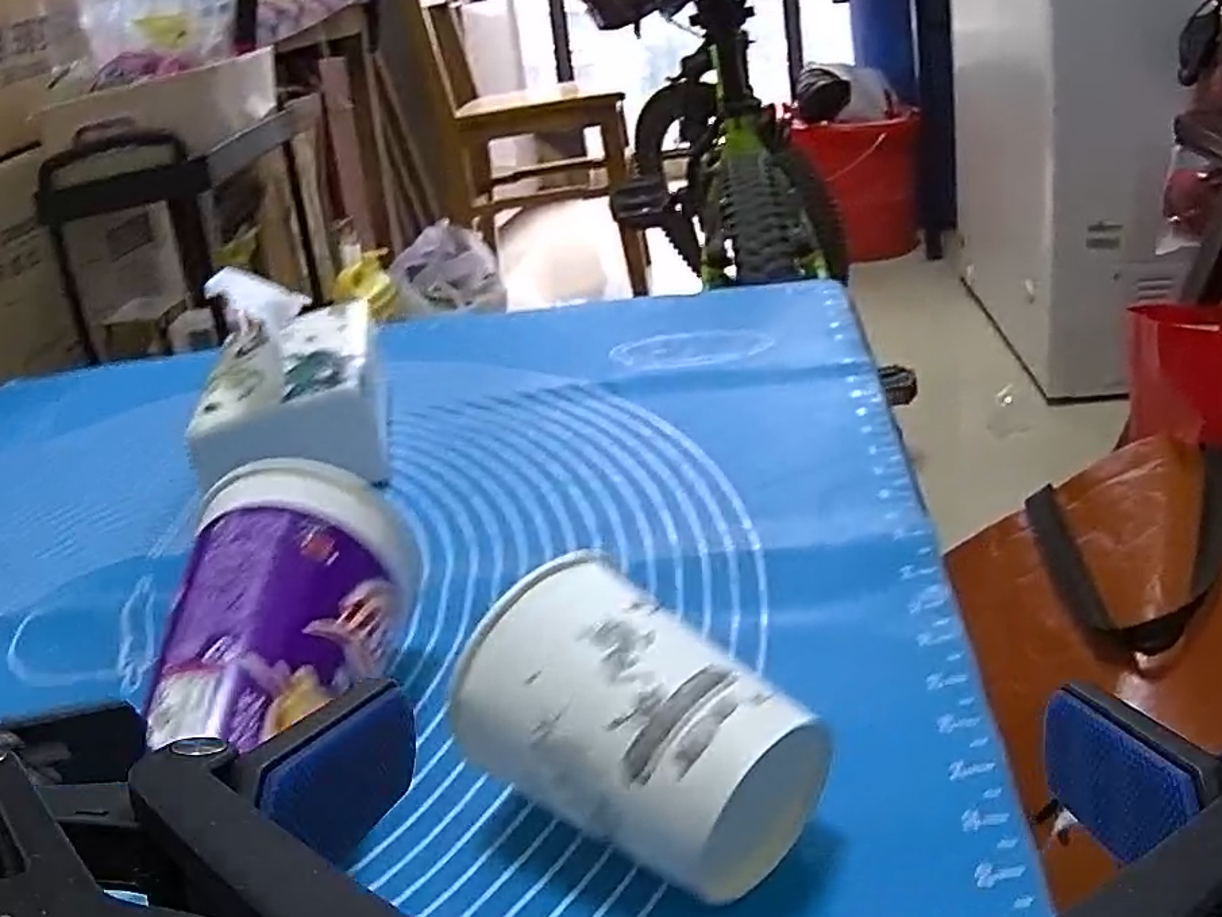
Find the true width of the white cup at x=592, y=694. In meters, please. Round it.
My estimate is 0.05 meters.

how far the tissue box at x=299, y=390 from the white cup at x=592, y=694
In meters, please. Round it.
Roughly 0.26 meters in a straight line.

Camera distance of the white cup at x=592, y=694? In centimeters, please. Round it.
Its depth is about 22 centimeters.

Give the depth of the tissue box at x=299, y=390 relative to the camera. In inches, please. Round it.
16 inches, roughly.

